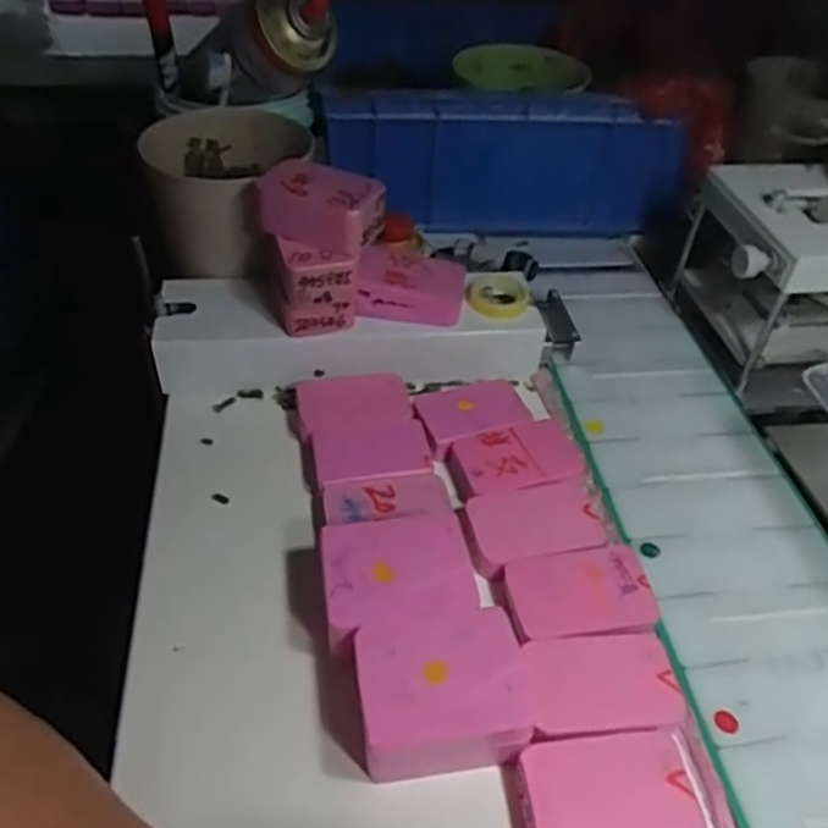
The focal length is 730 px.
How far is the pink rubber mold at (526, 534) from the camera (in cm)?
40.7
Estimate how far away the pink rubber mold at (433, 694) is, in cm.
32.6
